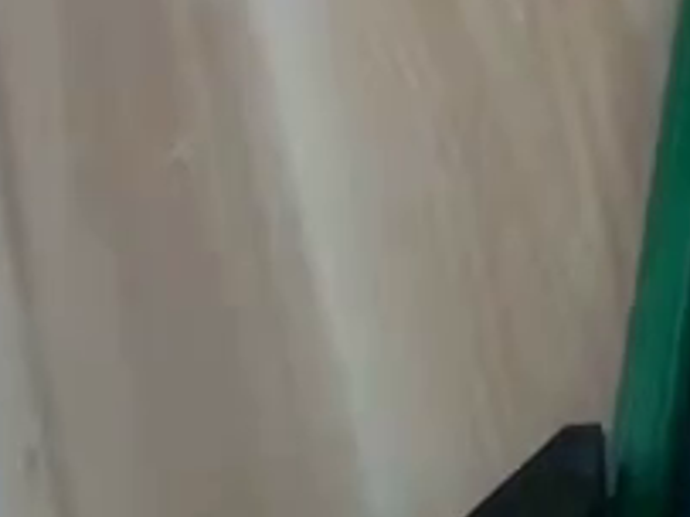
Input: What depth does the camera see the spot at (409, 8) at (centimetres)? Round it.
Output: 14 centimetres
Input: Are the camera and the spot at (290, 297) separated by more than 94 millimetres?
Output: yes
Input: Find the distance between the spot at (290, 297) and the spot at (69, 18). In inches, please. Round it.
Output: 2 inches
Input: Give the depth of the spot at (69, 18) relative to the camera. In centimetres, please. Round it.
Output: 15 centimetres
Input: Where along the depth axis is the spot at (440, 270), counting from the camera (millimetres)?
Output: 126 millimetres
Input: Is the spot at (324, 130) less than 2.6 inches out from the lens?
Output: no
